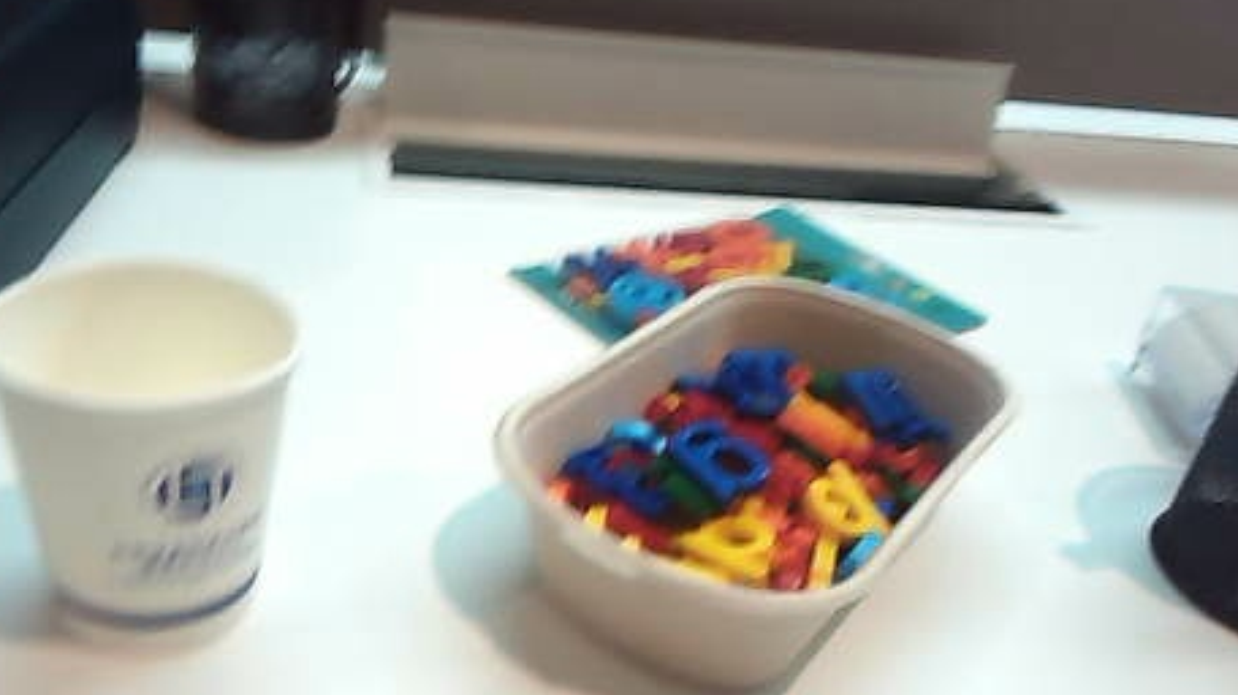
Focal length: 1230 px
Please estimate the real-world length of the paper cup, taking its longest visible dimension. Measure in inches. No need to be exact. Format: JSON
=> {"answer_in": 4}
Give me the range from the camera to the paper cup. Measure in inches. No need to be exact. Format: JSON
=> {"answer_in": 11}
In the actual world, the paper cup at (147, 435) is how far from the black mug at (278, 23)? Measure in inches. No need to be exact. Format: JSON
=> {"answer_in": 15}
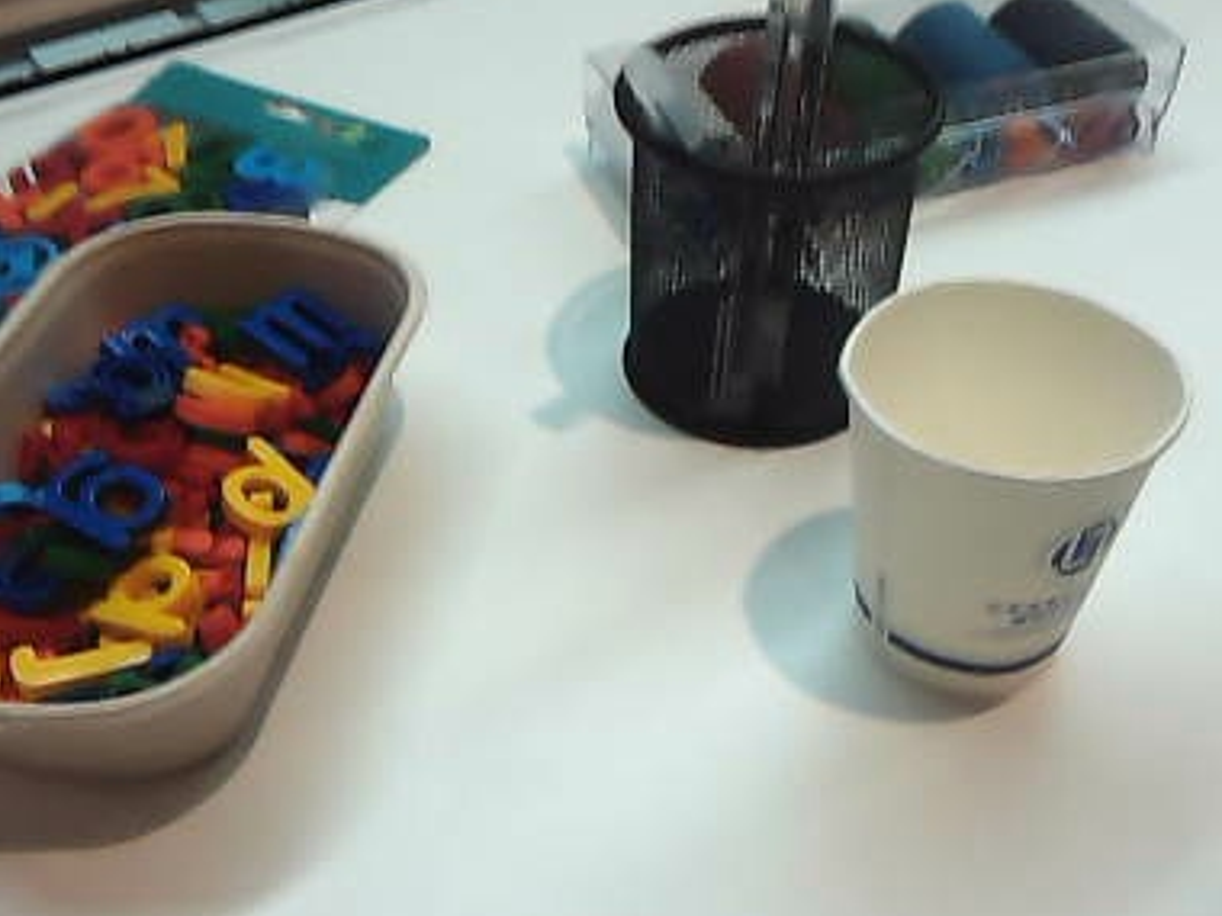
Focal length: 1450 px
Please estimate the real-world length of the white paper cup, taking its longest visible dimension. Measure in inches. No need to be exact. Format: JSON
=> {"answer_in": 4}
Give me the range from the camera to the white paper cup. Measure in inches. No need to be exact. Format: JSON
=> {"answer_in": 12}
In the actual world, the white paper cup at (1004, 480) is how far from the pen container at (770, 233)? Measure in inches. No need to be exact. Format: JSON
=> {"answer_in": 4}
